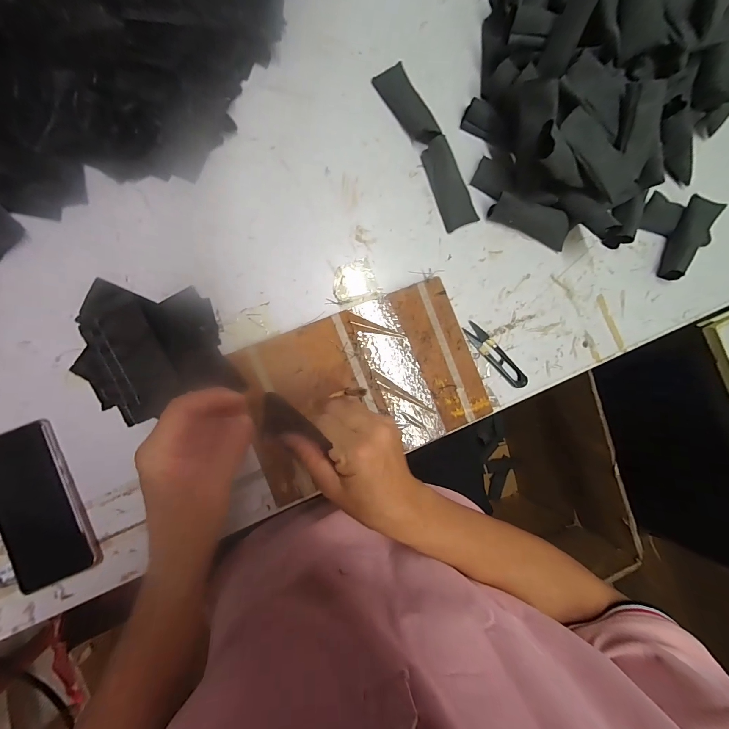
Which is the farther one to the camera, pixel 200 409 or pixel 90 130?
pixel 90 130

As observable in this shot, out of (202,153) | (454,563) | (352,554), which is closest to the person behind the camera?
(454,563)

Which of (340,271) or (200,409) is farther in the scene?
(340,271)

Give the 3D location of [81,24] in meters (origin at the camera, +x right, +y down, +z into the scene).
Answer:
(-0.280, -0.336, 0.334)

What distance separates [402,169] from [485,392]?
295 mm

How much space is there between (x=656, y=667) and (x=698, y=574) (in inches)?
28.30

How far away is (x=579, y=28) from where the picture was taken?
35.5 cm

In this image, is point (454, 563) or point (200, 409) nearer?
point (200, 409)

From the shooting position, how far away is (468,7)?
1.461 ft

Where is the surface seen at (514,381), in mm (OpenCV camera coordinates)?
(187, 21, 420)

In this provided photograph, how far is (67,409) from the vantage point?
1.186ft

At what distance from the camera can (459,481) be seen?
100.8 cm

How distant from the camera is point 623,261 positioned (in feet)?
1.459

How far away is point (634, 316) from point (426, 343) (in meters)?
0.287

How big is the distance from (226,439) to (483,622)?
0.207 metres

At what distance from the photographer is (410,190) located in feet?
1.387

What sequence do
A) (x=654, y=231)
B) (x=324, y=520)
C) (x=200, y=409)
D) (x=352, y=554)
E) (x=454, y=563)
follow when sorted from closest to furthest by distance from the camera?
1. (x=200, y=409)
2. (x=454, y=563)
3. (x=352, y=554)
4. (x=324, y=520)
5. (x=654, y=231)

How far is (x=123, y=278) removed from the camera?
1.240 ft

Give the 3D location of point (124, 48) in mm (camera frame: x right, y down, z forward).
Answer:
(-246, -324, 346)

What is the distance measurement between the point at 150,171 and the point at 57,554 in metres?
0.424

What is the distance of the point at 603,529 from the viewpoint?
2.626 feet

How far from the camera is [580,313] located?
1.436 feet

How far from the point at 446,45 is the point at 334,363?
0.442m
